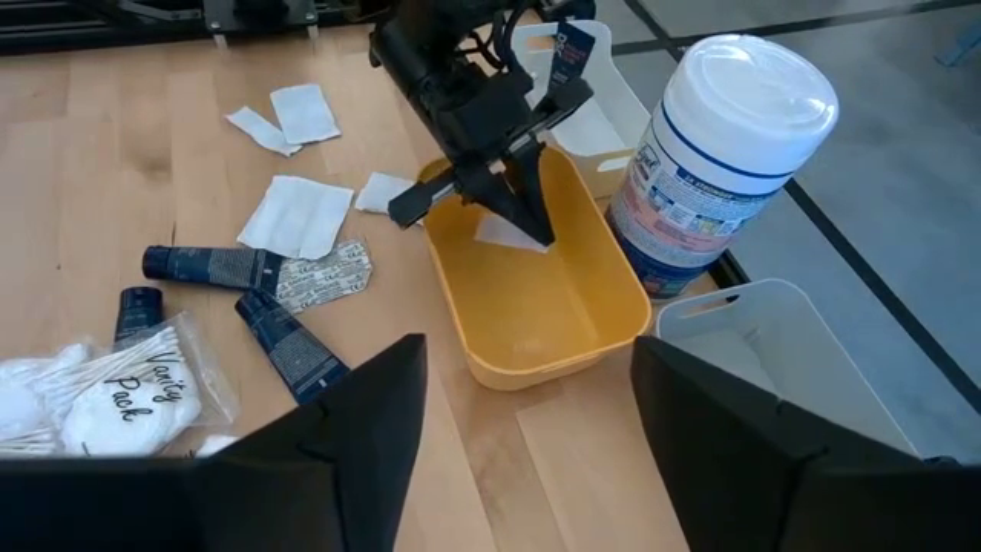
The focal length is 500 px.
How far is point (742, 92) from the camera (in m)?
0.310
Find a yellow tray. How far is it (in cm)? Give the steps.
Position in the image: (554, 307)
Edges: (453, 315), (612, 235)
Size in pixels = √((612 − 453)² + (315 − 235)²) = 178 px
True size ≈ 15.1 cm
Distance from the camera = focal length × true size / size in pixels = 500 × 15.1 / 178 = 42.4 cm
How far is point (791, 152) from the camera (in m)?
0.306
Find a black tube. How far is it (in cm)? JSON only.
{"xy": [239, 269], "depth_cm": 42.4}
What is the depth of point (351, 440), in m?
0.063
